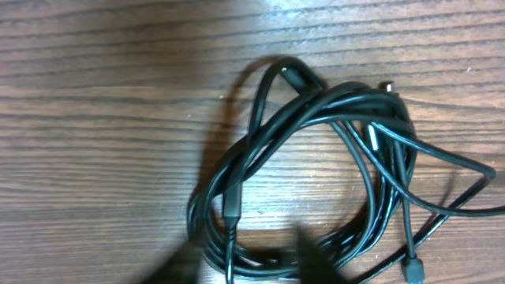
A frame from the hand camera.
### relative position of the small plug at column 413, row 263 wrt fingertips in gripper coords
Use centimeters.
right by 13.0, down by 10.6 and forward by 7.1

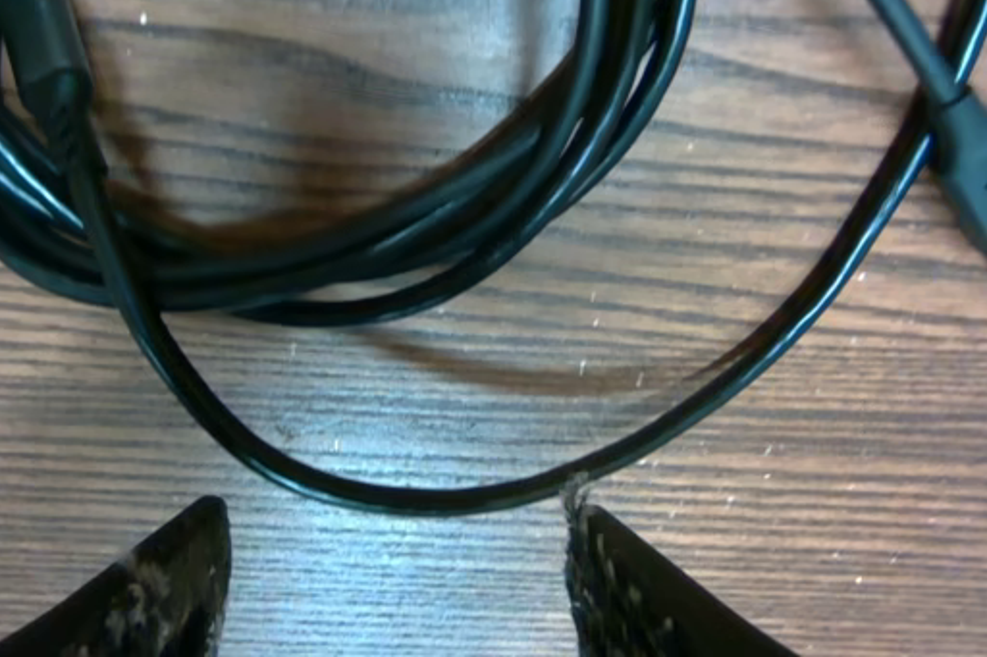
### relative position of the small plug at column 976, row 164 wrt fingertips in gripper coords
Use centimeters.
right by 10.5, up by 4.7 and forward by 4.3

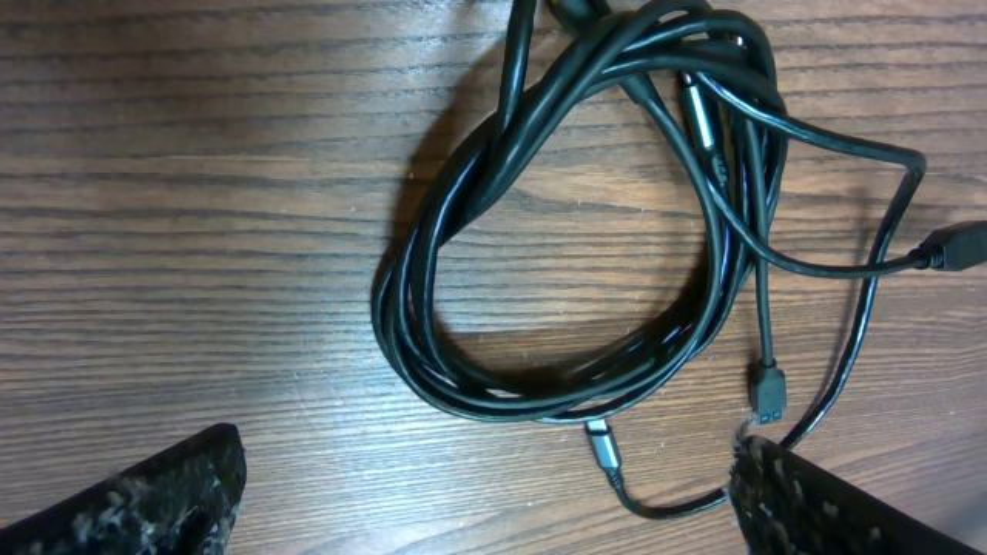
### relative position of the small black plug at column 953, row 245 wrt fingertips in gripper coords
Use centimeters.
right by 17.2, up by 0.2 and forward by 10.2

